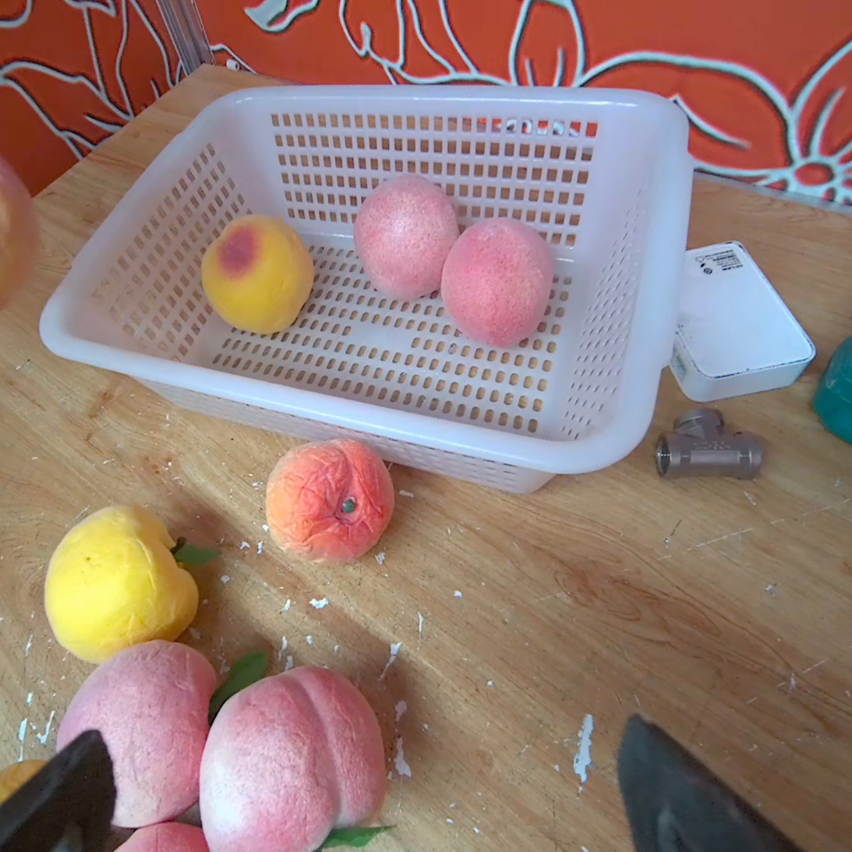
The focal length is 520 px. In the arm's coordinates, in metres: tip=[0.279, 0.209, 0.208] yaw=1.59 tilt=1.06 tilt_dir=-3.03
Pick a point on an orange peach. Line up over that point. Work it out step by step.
Orange peach: pixel (329, 495)
Where the gripper would land: (437, 803)
Error right in the image ≈ -0.045 m
Error up in the image ≈ 0.126 m
Image right, in the arm's axes = (cos(yaw), sin(yaw)) = (cos(1.59), sin(1.59)) = (-0.019, 1.000)
Image up, in the arm's axes = (-sin(yaw), cos(yaw)) = (-1.000, -0.019)
Move = error right * image right + error up * image up = -0.045 * (-0.019, 1.000) + 0.126 * (-1.000, -0.019) = (-0.125, -0.047) m
Goal = tip + move = (0.279, 0.209) + (-0.125, -0.047) = (0.154, 0.162) m
Length of the move = sqrt((-0.125)^2 + (-0.047)^2) = 0.134 m
Lined up already (within 0.02 m)? 0.134 >= 0.02, so no
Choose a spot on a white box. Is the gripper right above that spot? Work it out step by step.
White box: pixel (744, 348)
Where the gripper would land: (437, 803)
Error right in the image ≈ 0.205 m
Error up in the image ≈ 0.222 m
Image right, in the arm's axes = (cos(yaw), sin(yaw)) = (cos(1.59), sin(1.59)) = (-0.019, 1.000)
Image up, in the arm's axes = (-sin(yaw), cos(yaw)) = (-1.000, -0.019)
Move = error right * image right + error up * image up = 0.205 * (-0.019, 1.000) + 0.222 * (-1.000, -0.019) = (-0.226, 0.201) m
Goal = tip + move = (0.279, 0.209) + (-0.226, 0.201) = (0.053, 0.410) m
Length of the move = sqrt((-0.226)^2 + 0.201^2) = 0.302 m
Lined up (within 0.02 m)? 0.302 >= 0.02, so no
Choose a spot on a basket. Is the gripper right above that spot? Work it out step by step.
Basket: pixel (567, 160)
Where the gripper would land: (437, 803)
Error right in the image ≈ 0.118 m
Error up in the image ≈ 0.349 m
Image right, in the arm's axes = (cos(yaw), sin(yaw)) = (cos(1.59), sin(1.59)) = (-0.019, 1.000)
Image up, in the arm's axes = (-sin(yaw), cos(yaw)) = (-1.000, -0.019)
Move = error right * image right + error up * image up = 0.118 * (-0.019, 1.000) + 0.349 * (-1.000, -0.019) = (-0.351, 0.111) m
Goal = tip + move = (0.279, 0.209) + (-0.351, 0.111) = (-0.072, 0.320) m
Length of the move = sqrt((-0.351)^2 + 0.111^2) = 0.368 m
Lined up (within 0.02 m)? 0.368 >= 0.02, so no
